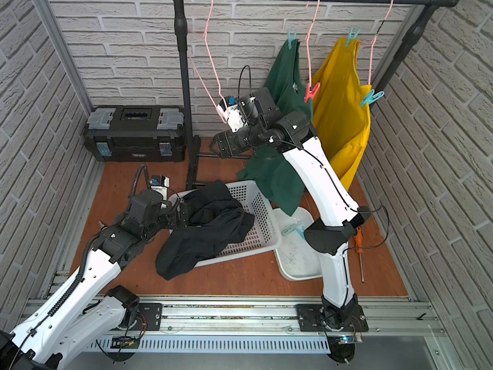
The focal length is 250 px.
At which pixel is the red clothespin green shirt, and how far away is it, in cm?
(311, 94), 57.2 cm
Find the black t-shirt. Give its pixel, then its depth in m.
(211, 212), 0.885 m
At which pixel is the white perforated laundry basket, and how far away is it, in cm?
(263, 233), 90.3 cm
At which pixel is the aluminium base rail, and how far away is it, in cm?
(250, 326), 74.9 cm
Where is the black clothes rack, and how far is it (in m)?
(414, 38), 0.609 m
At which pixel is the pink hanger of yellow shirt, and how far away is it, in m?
(369, 69), 0.607 m
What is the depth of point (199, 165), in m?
1.13
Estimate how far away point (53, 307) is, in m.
0.43
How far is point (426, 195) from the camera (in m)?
0.79
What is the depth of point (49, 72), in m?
0.86
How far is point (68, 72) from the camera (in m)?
0.97
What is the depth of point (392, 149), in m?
0.94
